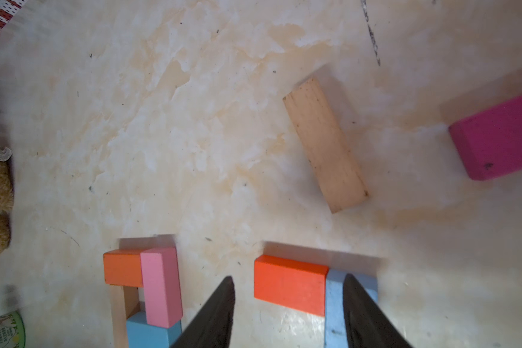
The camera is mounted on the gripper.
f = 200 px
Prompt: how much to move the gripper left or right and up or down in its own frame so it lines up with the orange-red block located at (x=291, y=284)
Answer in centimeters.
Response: Right 0.4 cm and down 2.8 cm

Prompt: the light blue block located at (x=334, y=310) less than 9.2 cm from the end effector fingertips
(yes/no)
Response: Yes

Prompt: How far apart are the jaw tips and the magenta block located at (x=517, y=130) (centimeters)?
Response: 12.2 cm

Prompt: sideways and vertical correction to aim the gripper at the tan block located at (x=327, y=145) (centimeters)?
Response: Right 2.4 cm and up 5.0 cm

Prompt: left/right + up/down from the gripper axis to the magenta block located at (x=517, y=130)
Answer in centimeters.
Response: Right 10.1 cm and up 6.5 cm

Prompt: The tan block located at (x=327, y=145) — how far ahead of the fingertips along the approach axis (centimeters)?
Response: 5.1 cm

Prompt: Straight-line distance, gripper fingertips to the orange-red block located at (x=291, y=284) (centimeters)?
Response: 3.7 cm

